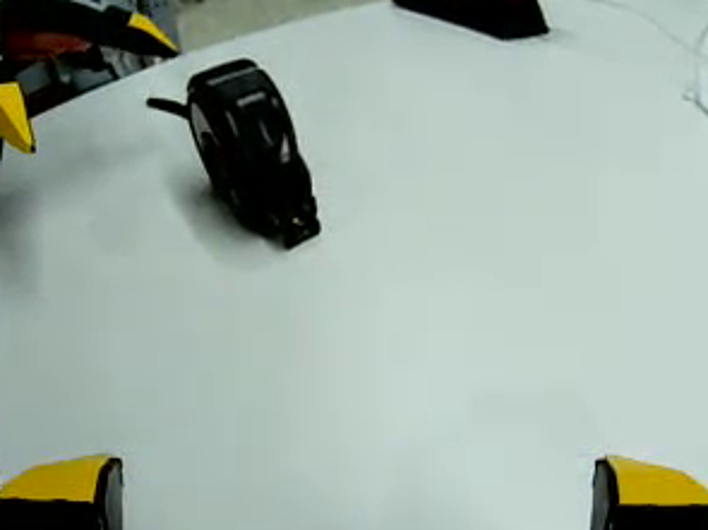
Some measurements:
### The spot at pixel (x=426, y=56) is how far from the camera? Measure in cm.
46.3 centimetres

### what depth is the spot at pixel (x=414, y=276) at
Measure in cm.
25.2 centimetres

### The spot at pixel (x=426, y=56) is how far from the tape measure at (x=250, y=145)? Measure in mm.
279 millimetres

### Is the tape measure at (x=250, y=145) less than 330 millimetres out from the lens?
Yes

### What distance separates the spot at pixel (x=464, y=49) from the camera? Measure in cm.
47.1 centimetres

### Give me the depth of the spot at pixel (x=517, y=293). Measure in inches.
9.4 inches

